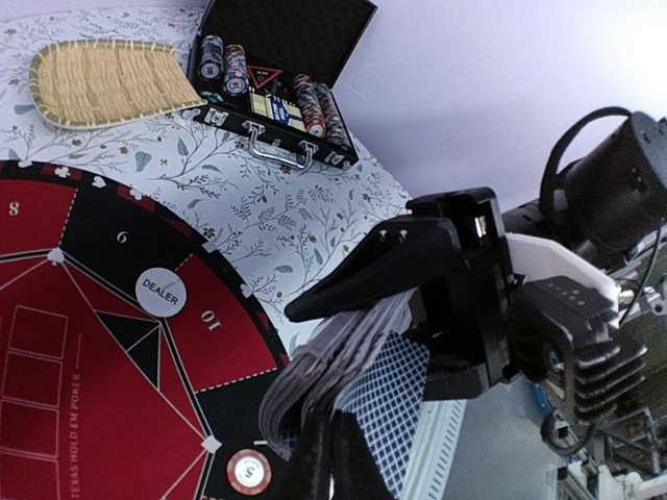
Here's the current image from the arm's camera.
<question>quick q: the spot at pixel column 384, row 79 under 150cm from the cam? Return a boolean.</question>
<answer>true</answer>
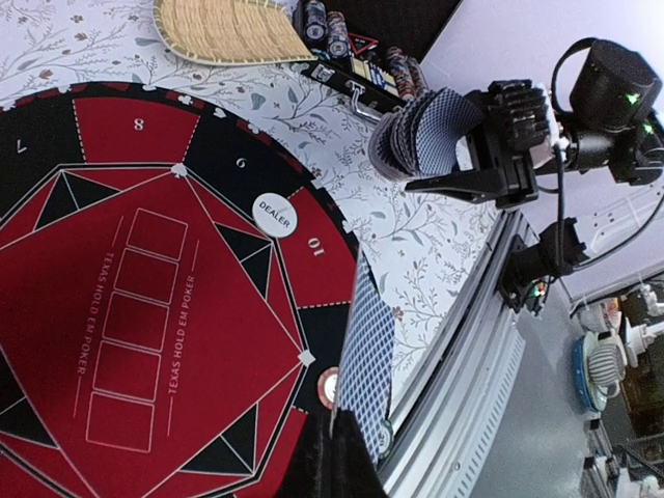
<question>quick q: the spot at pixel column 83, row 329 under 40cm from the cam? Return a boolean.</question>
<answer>true</answer>
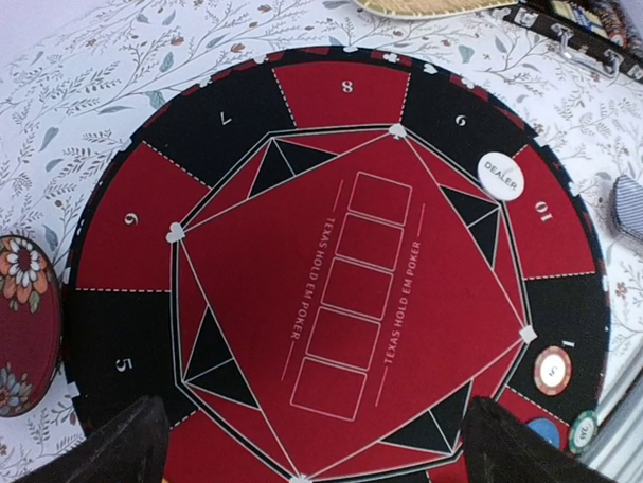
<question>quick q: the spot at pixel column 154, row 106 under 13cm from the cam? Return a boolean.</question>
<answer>false</answer>
